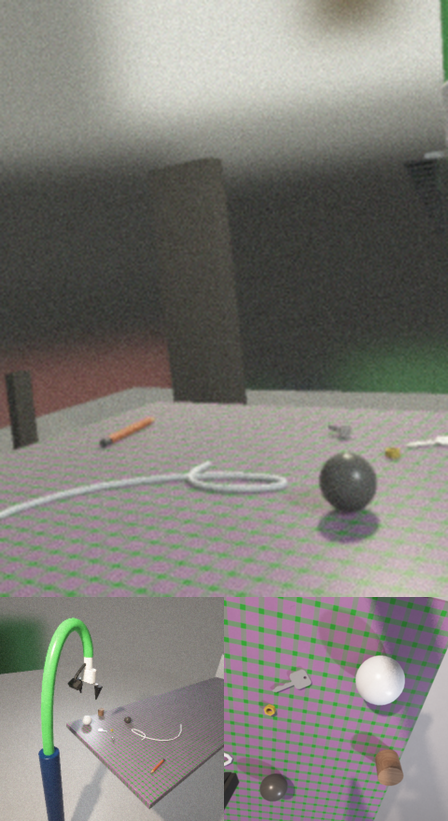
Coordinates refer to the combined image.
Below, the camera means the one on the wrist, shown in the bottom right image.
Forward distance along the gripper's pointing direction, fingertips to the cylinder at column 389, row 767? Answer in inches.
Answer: ~6.4 in
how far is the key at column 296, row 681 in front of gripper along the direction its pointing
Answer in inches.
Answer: ~7.8 in
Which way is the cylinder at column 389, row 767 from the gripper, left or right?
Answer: right
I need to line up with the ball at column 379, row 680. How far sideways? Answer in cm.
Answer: right 3.0 cm
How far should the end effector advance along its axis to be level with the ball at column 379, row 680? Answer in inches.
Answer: ~5.8 in
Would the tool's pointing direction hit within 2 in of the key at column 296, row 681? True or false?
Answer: false
